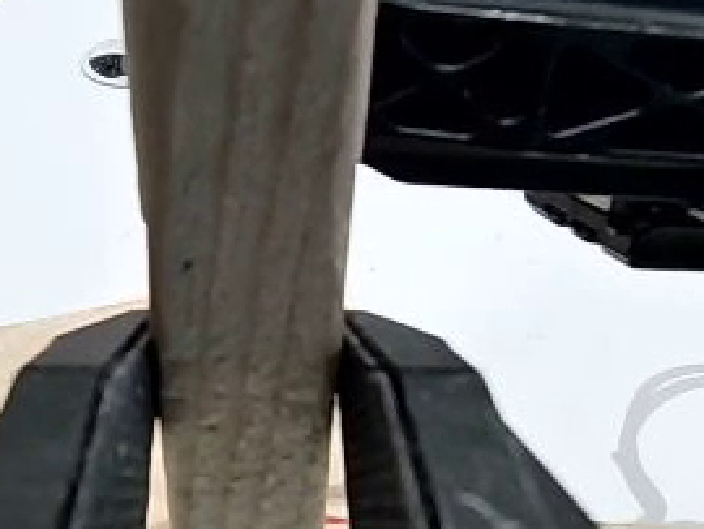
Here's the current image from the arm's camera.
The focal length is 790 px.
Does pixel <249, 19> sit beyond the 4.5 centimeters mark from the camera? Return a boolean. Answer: true
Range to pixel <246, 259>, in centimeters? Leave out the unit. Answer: 8.5
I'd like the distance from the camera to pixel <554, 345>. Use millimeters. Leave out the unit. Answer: 350
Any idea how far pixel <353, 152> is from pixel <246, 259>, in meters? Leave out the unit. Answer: 0.016
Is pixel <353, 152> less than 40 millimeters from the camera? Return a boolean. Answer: false
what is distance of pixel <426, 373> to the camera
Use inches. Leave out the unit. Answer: 3.2
